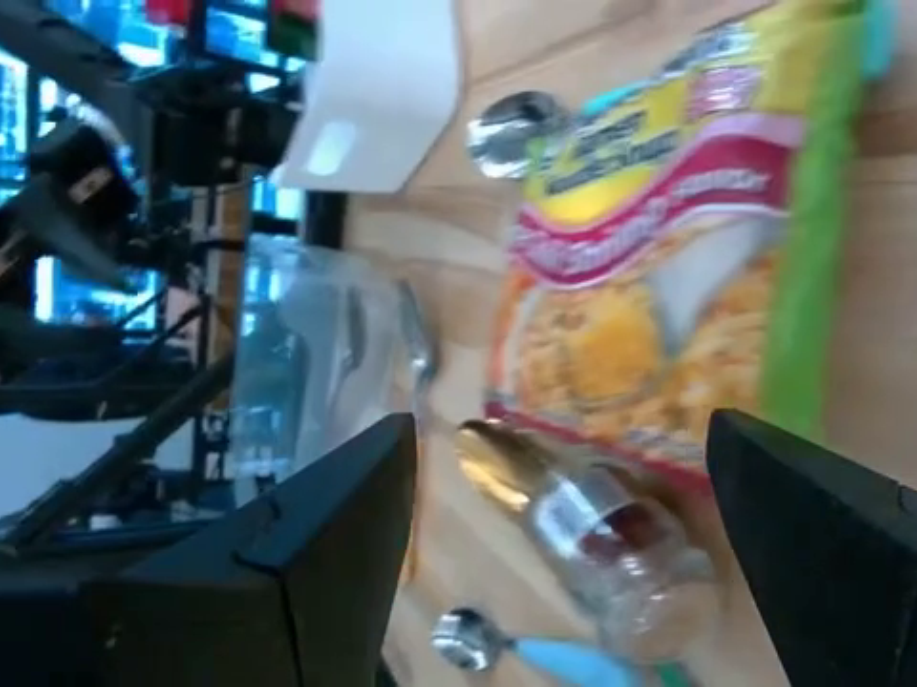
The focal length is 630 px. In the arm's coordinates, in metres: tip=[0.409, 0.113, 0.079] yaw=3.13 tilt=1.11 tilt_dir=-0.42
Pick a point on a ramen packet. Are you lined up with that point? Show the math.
Ramen packet: pixel (673, 287)
Going straight down, the gripper lands at: (869, 416)
Offset right in the image ~ -0.020 m
Offset up in the image ~ 0.031 m
Image right, in the arm's axes = (cos(yaw), sin(yaw)) = (cos(3.13), sin(3.13)) = (-1.000, 0.012)
Image up, in the arm's axes = (-sin(yaw), cos(yaw)) = (-0.012, -1.000)
Move = offset right * image right + offset up * image up = -0.020 * (-1.000, 0.012) + 0.031 * (-0.012, -1.000) = (0.020, -0.031) m
New position = tip + move = (0.409, 0.113) + (0.020, -0.031) = (0.429, 0.082) m
Distance to move = sqrt(0.020**2 + (-0.031)**2) = 0.037 m
Lined up (within 0.02 m)? 0.037 >= 0.02, so no
